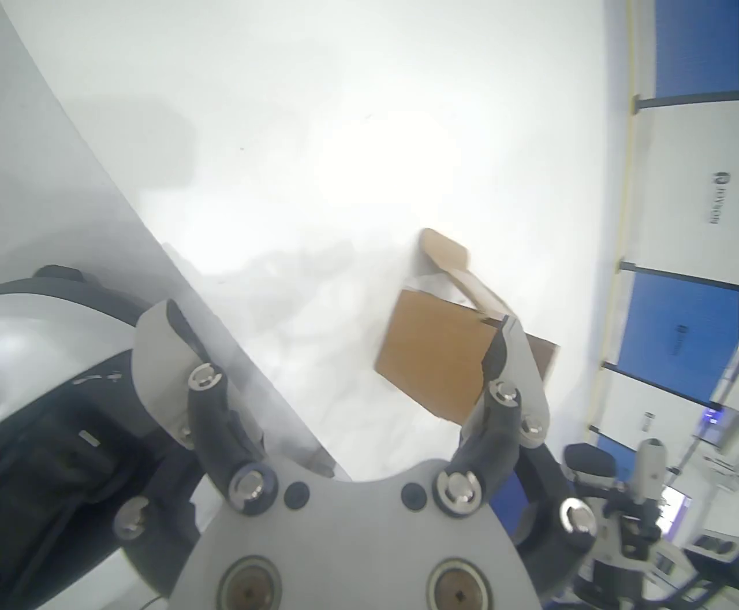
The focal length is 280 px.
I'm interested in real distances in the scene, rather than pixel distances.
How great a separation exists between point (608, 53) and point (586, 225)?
222.6 cm

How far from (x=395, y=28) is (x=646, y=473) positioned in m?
0.396

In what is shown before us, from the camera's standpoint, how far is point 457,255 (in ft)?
0.917

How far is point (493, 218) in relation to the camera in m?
0.304

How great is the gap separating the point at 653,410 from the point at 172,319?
477.8 cm

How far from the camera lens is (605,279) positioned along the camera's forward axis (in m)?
2.563

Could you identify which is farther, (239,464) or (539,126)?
(539,126)

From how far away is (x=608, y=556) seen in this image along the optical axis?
0.213 m

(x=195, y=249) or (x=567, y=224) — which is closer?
(x=195, y=249)

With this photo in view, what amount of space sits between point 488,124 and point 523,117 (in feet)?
0.206

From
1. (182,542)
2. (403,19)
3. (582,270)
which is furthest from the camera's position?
(582,270)

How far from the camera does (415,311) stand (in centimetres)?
24.1

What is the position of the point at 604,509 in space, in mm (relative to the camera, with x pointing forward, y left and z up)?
(246, -239, -199)

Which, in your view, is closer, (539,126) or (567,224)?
(539,126)

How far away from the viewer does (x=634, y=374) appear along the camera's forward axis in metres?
3.035

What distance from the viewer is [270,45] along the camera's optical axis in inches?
5.83

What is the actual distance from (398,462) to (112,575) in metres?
0.628

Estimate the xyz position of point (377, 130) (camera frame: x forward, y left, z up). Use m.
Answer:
(0.199, -0.013, 0.127)

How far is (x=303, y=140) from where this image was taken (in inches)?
6.85

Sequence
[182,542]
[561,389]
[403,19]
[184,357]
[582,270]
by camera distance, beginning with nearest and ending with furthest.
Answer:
[182,542]
[184,357]
[403,19]
[582,270]
[561,389]

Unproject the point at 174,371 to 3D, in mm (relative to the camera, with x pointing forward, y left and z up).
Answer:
(87, 60, -21)

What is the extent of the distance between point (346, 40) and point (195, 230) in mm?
154

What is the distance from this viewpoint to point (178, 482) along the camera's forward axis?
0.076 m
